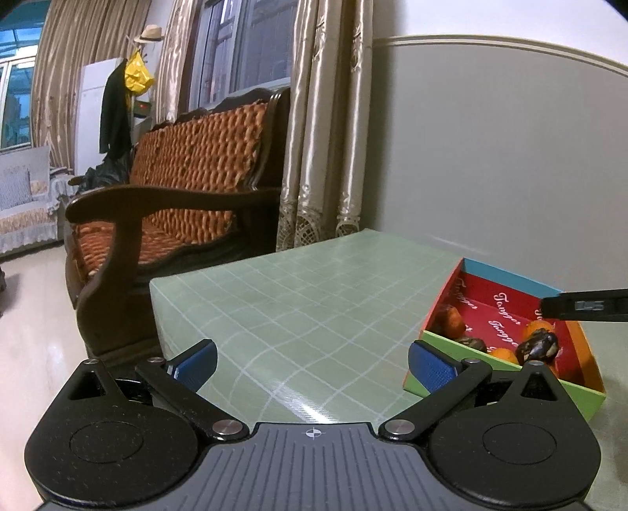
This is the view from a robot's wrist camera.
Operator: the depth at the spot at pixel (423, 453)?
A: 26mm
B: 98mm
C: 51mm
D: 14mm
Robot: C
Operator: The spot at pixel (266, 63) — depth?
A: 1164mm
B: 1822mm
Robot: A
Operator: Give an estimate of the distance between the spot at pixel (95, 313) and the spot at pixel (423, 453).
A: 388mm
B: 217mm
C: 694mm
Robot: C
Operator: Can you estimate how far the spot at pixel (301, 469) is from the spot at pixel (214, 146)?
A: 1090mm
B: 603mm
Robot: A
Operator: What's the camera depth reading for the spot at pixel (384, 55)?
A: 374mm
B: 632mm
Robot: B
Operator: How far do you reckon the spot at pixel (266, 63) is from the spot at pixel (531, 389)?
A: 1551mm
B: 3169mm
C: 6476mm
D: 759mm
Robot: A
